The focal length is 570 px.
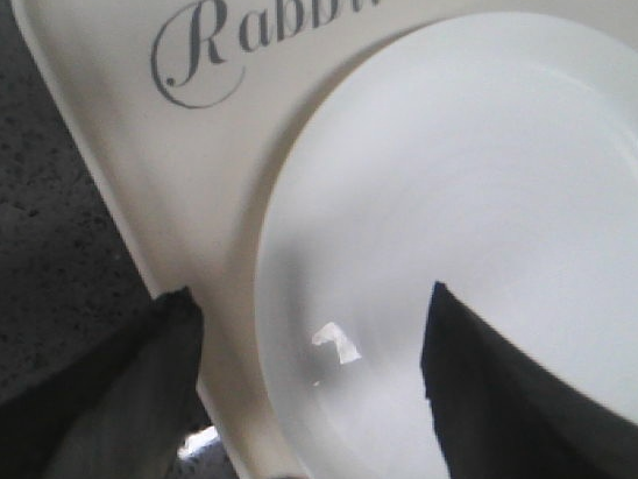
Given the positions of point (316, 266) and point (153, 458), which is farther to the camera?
point (316, 266)

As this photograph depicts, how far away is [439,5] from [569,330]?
0.126m

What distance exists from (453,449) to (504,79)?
5.60 inches

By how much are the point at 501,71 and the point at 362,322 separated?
10.2cm

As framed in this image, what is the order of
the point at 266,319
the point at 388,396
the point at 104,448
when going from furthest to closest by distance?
the point at 388,396 > the point at 266,319 > the point at 104,448

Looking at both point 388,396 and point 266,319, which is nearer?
point 266,319

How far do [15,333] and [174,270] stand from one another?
47mm

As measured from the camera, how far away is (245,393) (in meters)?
0.178

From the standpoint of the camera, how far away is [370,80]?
177 mm

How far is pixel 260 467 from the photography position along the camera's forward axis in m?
0.178

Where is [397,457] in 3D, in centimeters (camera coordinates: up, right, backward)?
(-7.0, 2.5, -19.0)

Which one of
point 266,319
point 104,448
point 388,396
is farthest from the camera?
point 388,396

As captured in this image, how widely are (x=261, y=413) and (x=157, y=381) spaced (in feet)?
0.279

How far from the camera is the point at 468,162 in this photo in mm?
202

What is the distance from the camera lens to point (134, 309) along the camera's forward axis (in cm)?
17.3

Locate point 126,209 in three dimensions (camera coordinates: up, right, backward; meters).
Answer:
(0.009, -0.057, -0.167)

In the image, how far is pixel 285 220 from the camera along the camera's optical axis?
174 mm

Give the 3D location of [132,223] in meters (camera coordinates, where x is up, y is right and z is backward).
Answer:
(0.005, -0.055, -0.167)

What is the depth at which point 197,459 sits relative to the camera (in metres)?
0.177

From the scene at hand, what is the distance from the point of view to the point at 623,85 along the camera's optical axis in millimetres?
210

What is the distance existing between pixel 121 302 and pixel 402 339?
90 mm

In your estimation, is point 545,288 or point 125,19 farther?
point 545,288

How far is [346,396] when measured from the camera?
186mm
